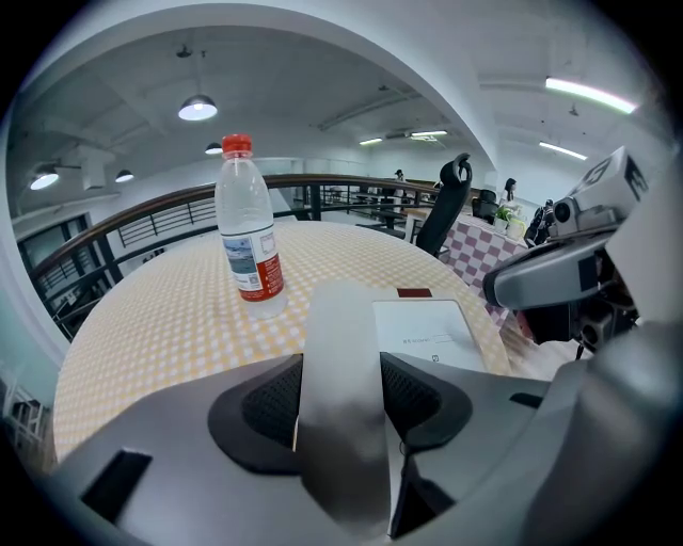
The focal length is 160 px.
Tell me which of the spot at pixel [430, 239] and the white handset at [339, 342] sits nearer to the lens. the white handset at [339, 342]
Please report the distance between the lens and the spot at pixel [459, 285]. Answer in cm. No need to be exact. approximately 30 cm
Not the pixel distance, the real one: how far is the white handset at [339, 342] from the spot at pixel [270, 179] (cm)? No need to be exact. approximately 98 cm
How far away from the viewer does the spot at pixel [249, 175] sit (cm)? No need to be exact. approximately 14 cm
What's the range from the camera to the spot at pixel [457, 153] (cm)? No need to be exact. approximately 384 cm
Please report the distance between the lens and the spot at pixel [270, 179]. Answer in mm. approximately 786 mm
